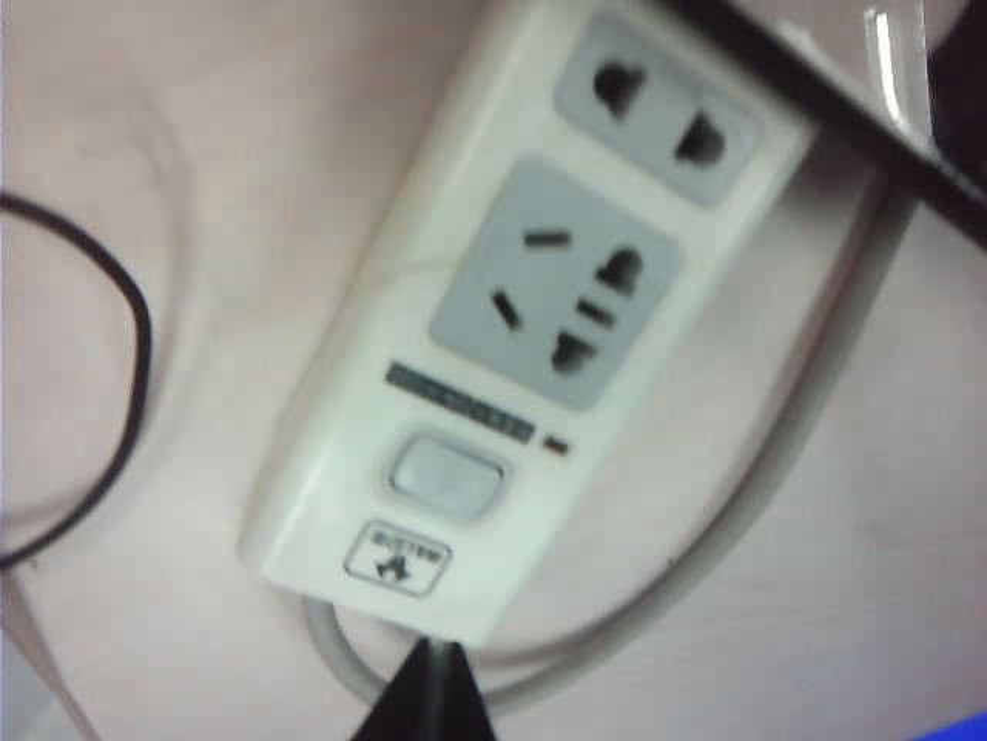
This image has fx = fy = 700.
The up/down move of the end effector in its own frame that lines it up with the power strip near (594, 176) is 52 mm up.
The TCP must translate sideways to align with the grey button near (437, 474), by 4 mm to the left.
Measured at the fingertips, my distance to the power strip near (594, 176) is 76 mm.
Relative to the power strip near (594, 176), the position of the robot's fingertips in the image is lower.
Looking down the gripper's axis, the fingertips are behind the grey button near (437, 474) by 39 mm.
